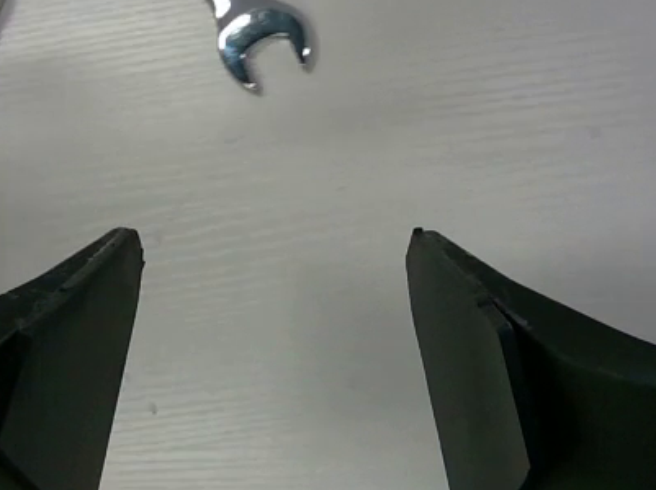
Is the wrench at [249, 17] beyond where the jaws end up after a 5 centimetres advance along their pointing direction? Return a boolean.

True

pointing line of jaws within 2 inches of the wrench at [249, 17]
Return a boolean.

True

